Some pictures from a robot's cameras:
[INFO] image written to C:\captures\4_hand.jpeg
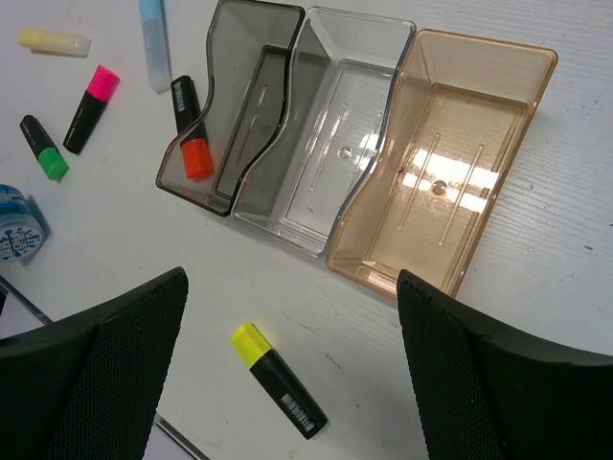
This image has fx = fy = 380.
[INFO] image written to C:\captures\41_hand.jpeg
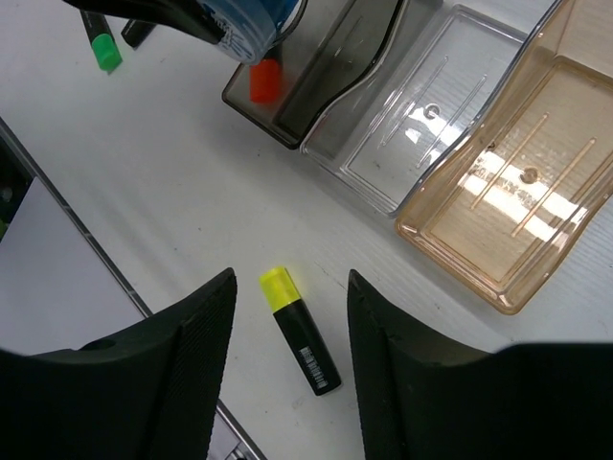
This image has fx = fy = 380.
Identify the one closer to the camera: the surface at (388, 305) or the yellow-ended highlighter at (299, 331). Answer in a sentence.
Out of the surface at (388, 305) and the yellow-ended highlighter at (299, 331), closest to the camera is the surface at (388, 305).
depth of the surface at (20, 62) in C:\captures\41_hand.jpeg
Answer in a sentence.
The z-distance from the camera to the surface at (20, 62) in C:\captures\41_hand.jpeg is 50.8 cm.
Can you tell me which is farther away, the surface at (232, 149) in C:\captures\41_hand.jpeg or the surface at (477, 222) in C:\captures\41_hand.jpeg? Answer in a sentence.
Ranking the surface at (232, 149) in C:\captures\41_hand.jpeg and the surface at (477, 222) in C:\captures\41_hand.jpeg by depth, the farther comes out as the surface at (232, 149) in C:\captures\41_hand.jpeg.
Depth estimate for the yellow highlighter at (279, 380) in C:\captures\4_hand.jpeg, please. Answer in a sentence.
Relative to the camera, the yellow highlighter at (279, 380) in C:\captures\4_hand.jpeg sits at a depth of 30.9 cm.
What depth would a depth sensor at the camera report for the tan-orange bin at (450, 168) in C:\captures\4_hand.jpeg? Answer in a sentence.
The tan-orange bin at (450, 168) in C:\captures\4_hand.jpeg sits 27.6 cm from the camera.
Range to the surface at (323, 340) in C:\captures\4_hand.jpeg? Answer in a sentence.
The depth of the surface at (323, 340) in C:\captures\4_hand.jpeg is 30.8 cm.
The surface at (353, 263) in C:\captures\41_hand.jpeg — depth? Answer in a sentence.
The distance between the camera and the surface at (353, 263) in C:\captures\41_hand.jpeg comes out to 29.8 cm.
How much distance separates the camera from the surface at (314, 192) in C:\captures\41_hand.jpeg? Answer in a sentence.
Relative to the camera, the surface at (314, 192) in C:\captures\41_hand.jpeg sits at a depth of 31.6 cm.
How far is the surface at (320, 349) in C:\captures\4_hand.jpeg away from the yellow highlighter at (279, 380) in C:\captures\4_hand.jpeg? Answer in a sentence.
The distance from the surface at (320, 349) in C:\captures\4_hand.jpeg to the yellow highlighter at (279, 380) in C:\captures\4_hand.jpeg is 4.3 cm.
